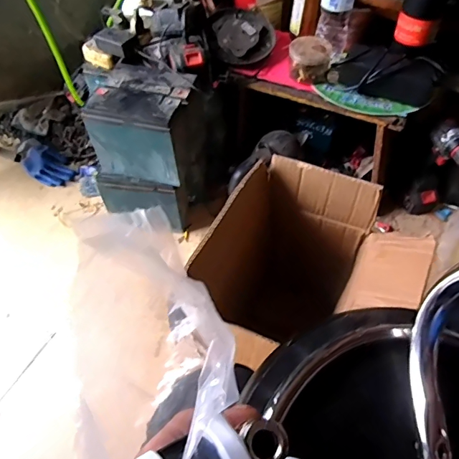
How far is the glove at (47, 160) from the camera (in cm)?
116.1
